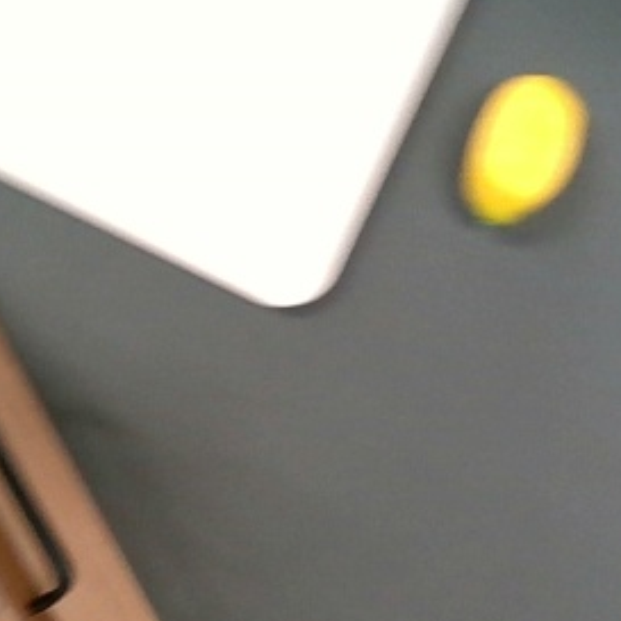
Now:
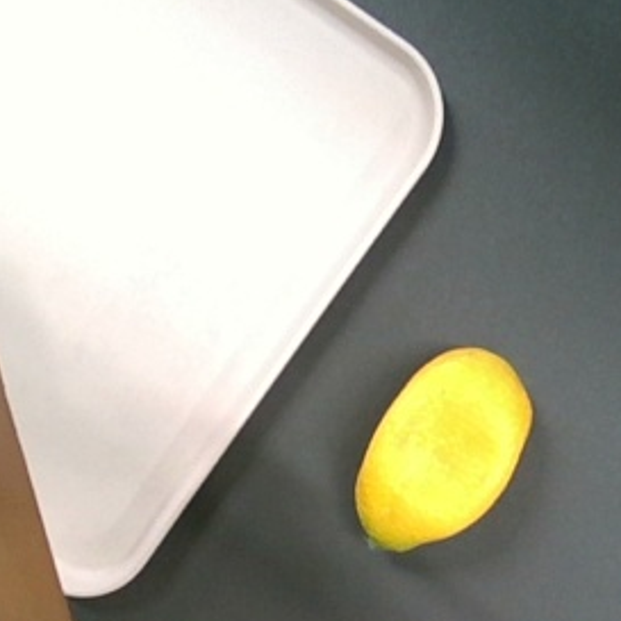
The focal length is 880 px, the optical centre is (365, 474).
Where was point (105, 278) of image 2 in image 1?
[276, 72]
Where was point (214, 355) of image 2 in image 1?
[361, 114]
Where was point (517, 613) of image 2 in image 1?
[593, 260]
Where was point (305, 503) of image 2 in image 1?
[438, 209]
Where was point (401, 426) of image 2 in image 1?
[503, 131]
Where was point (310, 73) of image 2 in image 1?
out of view
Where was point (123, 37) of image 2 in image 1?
out of view
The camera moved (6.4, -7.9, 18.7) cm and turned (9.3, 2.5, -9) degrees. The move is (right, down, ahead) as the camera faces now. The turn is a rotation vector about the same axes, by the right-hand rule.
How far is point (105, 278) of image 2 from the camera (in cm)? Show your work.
Same point in image 1: (276, 72)
Lens distortion: small
With the camera's turn undone = (276, 72) rotated by (-9.3, -2.5, 9) degrees = (293, 221)
Parallax in x = 293 - 105 = 188 px
Pixels from centre = 293 - 365 = -72 px
Depth = (focal length * move right - pixels from centre * move ahead) / parallax = (880 * 6.4 - (-72) * 18.7) / 188 = (5632 - (-1346.4)) / 188 = 6978.4 / 188 = 37.1 cm
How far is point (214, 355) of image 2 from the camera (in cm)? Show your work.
Same point in image 1: (361, 114)
Lens distortion: small
With the camera's turn undone = (361, 114) rotated by (-9.3, -2.5, 9) degrees = (367, 272)
Parallax in x = 367 - 214 = 153 px
Pixels from centre = 367 - 365 = 2 px
Depth = (focal length * move right - pixels from centre * move ahead) / parallax = (880 * 6.4 - 2 * 18.7) / 153 = (5632 - 37.4) / 153 = 5594.6 / 153 = 36.6 cm
